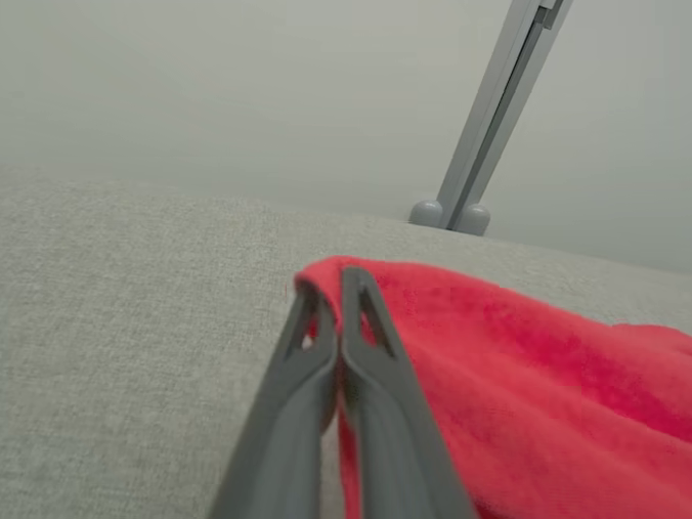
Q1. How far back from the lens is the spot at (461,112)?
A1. That's 22.9 inches.

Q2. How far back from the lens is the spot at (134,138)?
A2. That's 23.5 inches.

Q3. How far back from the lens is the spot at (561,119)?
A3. That's 23.7 inches.

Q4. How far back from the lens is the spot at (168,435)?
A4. That's 6.9 inches.

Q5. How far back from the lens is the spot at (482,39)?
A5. That's 21.0 inches.

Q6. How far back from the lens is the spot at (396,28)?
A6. That's 20.7 inches.

